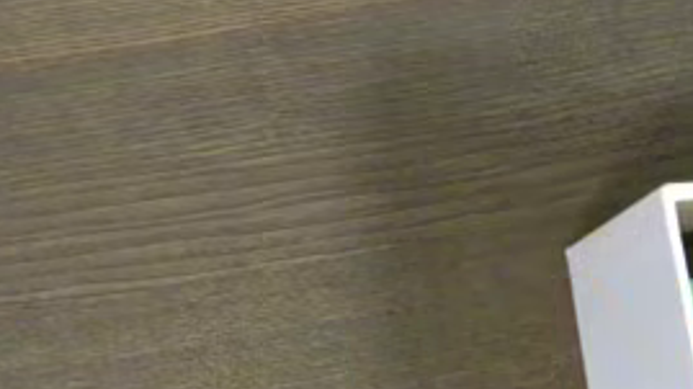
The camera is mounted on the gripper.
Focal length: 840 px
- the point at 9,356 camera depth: 12.8 in
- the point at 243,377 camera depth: 12.8 in
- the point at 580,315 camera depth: 12.8 in
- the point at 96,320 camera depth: 13.0 in
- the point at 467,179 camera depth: 13.5 in
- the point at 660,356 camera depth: 9.7 in
